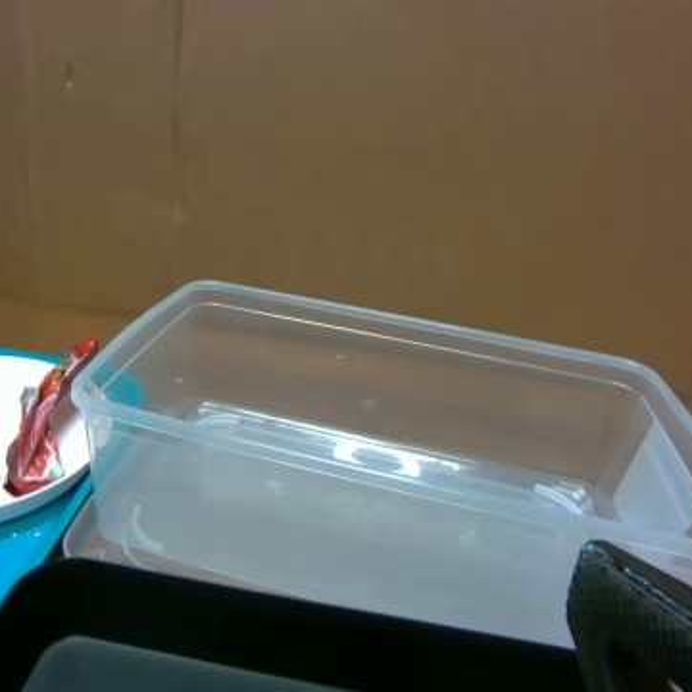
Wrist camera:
How far off are the gripper fingertips from the red wrapper near (33,458)?
1: 331 millimetres 2: 664 millimetres 3: 1331 millimetres 4: 165 millimetres
1
